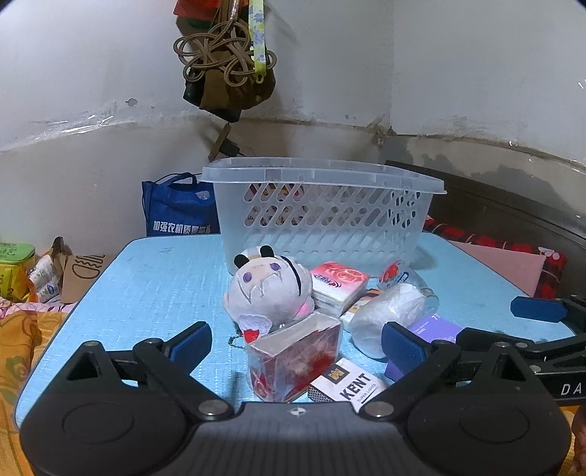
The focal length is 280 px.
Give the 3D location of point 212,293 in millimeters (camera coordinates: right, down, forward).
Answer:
(-86, 58, 286)

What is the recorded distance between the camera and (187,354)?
0.11m

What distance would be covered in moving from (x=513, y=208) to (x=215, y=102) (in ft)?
3.48

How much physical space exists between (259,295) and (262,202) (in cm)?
10.7

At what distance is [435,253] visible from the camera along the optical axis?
0.42 meters

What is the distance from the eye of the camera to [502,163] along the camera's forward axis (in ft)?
2.77

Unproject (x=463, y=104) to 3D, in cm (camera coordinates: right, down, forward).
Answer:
(72.4, -59.5, 94.4)

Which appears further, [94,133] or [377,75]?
[377,75]

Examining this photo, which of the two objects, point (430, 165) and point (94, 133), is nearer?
point (94, 133)

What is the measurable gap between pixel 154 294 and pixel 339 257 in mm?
211

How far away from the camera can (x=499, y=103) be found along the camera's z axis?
79.8 cm

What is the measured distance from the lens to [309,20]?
0.94 metres

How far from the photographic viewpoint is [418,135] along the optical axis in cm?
118.1

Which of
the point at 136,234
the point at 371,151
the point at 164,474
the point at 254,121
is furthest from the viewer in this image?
the point at 371,151

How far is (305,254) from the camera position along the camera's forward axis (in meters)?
0.31

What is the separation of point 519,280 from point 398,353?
32.17 inches

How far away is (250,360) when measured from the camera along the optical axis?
148 millimetres

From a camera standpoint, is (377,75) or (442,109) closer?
(442,109)

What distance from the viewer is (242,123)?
97.0cm

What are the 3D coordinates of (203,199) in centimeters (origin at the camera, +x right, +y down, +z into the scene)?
(-28.5, -12.4, 86.0)

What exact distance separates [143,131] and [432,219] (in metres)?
1.14

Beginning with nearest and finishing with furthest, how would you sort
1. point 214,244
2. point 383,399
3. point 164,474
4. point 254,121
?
point 164,474 → point 383,399 → point 214,244 → point 254,121

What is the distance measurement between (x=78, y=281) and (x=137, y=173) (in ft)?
1.36
